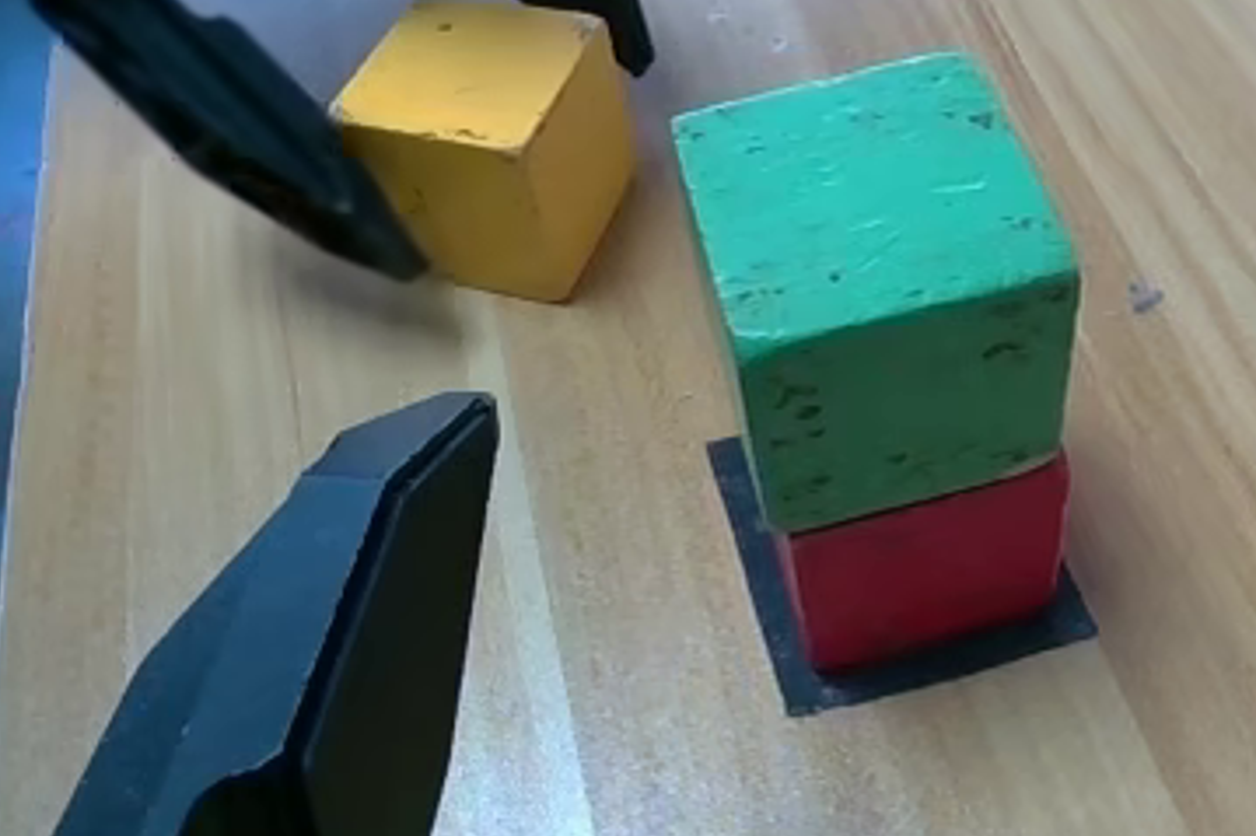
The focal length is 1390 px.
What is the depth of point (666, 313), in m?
0.259
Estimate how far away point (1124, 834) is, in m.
0.191
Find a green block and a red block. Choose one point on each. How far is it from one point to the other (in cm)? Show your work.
Green block: pixel (879, 232), depth ~ 15.7 cm
Red block: pixel (886, 582), depth ~ 19.2 cm
Difference across the image ~ 4.5 cm
Depth difference = 19.2 - 15.7 = 3.5 cm
Total distance = sqrt(difference across the image**2 + depth difference**2) = sqrt(4.5**2 + 3.5**2) = 5.7 cm
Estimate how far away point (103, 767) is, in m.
0.078
